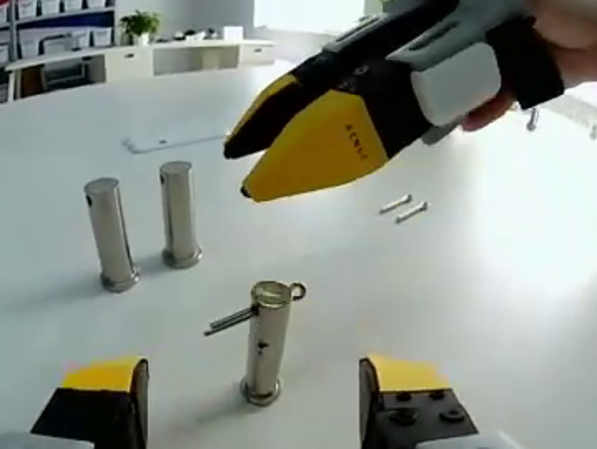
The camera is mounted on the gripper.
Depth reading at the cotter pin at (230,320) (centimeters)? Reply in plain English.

From where the picture was taken, the cotter pin at (230,320) is about 11.2 cm away.

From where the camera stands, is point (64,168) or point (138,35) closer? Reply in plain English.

Weighing point (64,168) against point (138,35) for camera distance, the nearer is point (64,168).

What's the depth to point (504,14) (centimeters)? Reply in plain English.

Point (504,14) has a depth from the camera of 9.8 cm.

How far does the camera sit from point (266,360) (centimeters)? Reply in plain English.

The z-distance from the camera to point (266,360) is 12.8 cm.

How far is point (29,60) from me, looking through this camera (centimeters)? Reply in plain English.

The distance from the camera to point (29,60) is 214.7 cm.

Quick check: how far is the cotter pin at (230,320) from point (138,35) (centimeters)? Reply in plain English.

The straight-line distance between the cotter pin at (230,320) and point (138,35) is 341.0 cm.

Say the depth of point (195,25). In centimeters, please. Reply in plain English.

Point (195,25) lies at roughly 480.5 cm from the camera.

